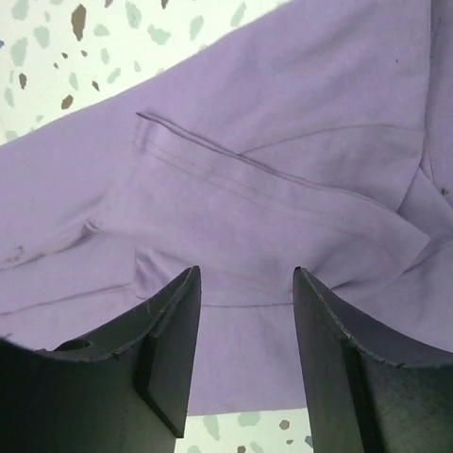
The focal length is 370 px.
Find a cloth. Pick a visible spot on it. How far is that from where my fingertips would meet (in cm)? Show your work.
Where the fingertips would meet: pixel (245, 277), depth ≈ 14.9 cm
Cloth: pixel (270, 156), depth ≈ 23.0 cm
Forward = object depth - fingertip depth = 23.0 - 14.9 = 8.1 cm
Right of the fingertips ≈ 1.5 cm
Down from the fingertips ≈ -6.5 cm
Straight-line distance = √(forward² + right² + down²) = √(8.1² + 1.5² + (-6.5)²) = 10.5 cm
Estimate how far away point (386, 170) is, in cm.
20.7
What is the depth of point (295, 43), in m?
0.219
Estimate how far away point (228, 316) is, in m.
0.259
